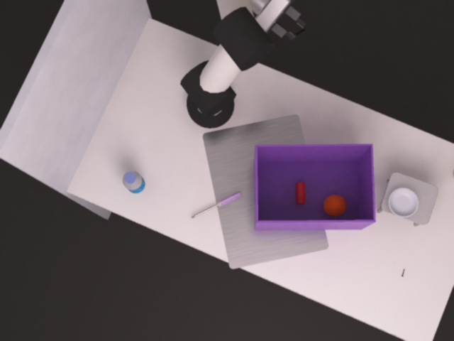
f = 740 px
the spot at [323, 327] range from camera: 2.72 m
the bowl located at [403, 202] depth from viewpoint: 1.99 m
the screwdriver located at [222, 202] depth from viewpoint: 2.08 m
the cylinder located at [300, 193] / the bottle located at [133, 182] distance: 0.46 m
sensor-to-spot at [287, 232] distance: 2.08 m
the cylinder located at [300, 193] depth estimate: 2.07 m
